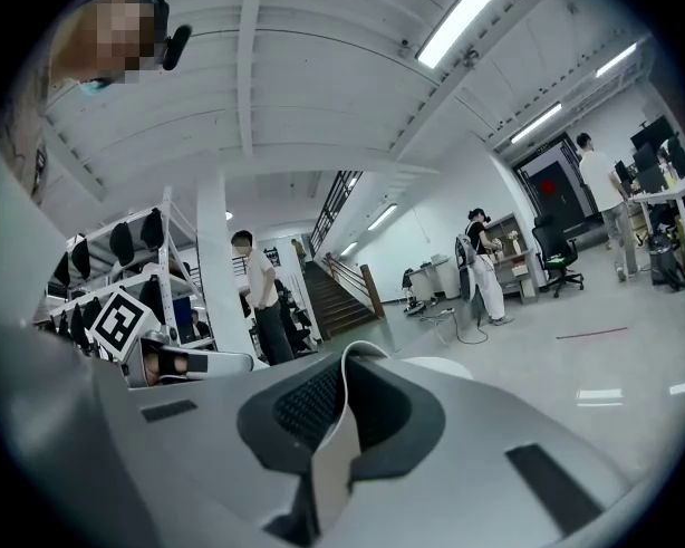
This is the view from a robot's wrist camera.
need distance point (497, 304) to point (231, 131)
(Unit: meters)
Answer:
I get 3.649 meters.
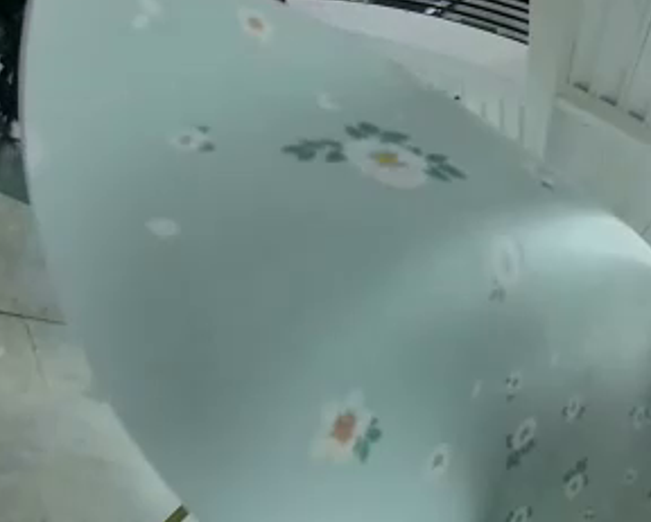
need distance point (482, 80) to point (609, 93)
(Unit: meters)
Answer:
I get 1.175 meters.
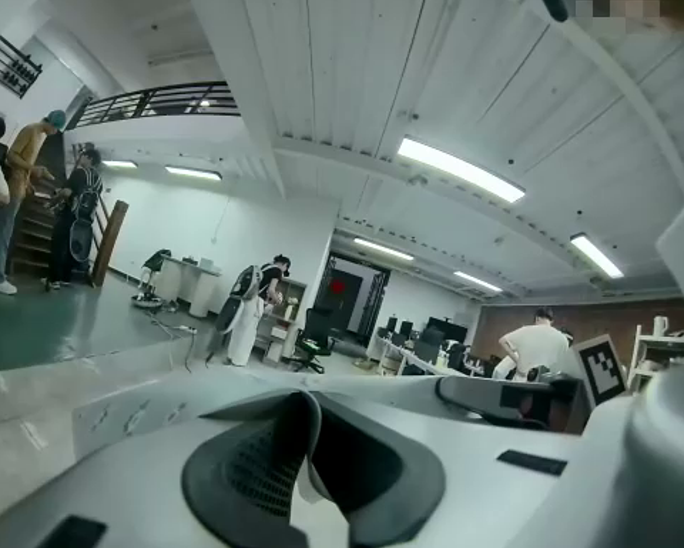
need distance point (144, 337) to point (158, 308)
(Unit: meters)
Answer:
I get 1.217 meters.
